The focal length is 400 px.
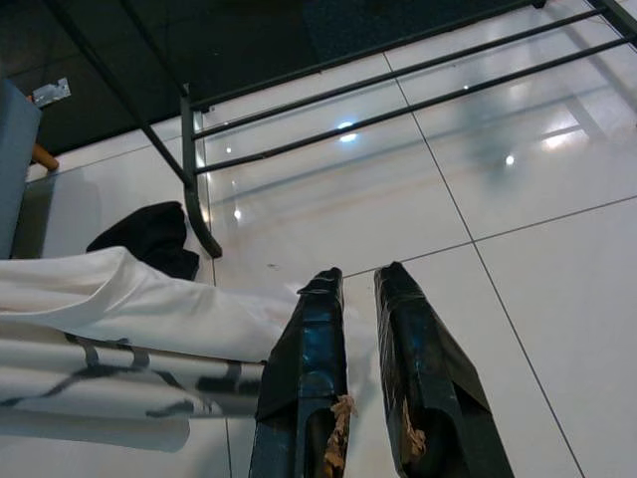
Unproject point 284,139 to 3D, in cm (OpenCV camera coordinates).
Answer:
(-9.0, -24.5, 103.3)

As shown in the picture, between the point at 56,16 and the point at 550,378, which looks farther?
the point at 550,378

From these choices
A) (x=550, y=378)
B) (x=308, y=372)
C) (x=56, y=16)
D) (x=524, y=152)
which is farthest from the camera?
(x=524, y=152)

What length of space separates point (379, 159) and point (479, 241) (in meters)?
0.30

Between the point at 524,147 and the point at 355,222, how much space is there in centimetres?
41.4

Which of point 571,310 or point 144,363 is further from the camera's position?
point 571,310

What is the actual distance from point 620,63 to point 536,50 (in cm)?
18.5

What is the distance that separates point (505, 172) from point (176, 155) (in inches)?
32.41

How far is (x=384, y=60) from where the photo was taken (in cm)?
110.1

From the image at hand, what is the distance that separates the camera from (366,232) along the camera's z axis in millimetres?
858

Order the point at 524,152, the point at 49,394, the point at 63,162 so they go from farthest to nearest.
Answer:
the point at 63,162, the point at 524,152, the point at 49,394

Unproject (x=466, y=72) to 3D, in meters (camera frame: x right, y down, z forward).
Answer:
(0.380, -0.420, 1.029)

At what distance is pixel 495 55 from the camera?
1.04m

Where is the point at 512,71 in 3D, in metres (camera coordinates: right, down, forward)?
(0.486, -0.412, 1.003)

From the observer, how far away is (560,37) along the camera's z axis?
3.372ft

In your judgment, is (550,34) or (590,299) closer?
(590,299)

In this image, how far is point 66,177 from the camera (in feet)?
3.67

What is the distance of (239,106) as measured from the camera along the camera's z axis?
113.1 centimetres

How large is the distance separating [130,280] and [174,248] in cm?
66.4

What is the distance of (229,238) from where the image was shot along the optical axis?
918mm

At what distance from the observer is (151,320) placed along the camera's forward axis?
277mm

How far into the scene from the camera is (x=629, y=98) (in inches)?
35.57

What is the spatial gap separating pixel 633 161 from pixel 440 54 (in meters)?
0.53
